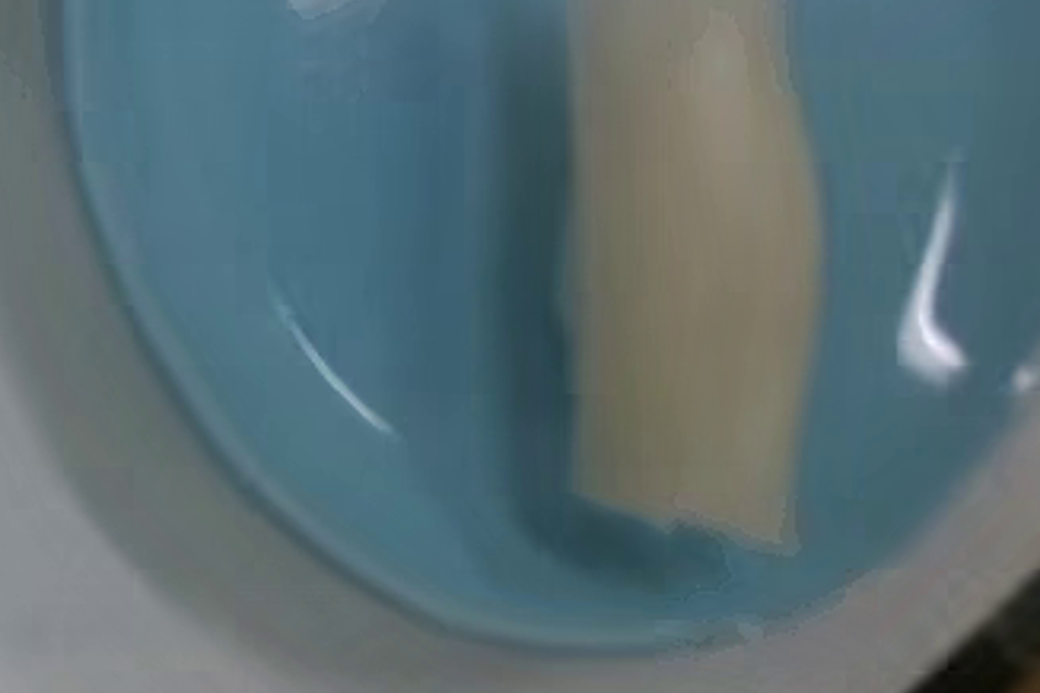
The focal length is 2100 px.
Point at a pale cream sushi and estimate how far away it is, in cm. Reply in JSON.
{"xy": [685, 224], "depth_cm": 34.1}
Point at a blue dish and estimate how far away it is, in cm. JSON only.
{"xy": [268, 144], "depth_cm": 34.6}
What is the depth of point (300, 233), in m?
0.350
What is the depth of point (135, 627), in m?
0.355
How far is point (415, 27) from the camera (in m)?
0.351
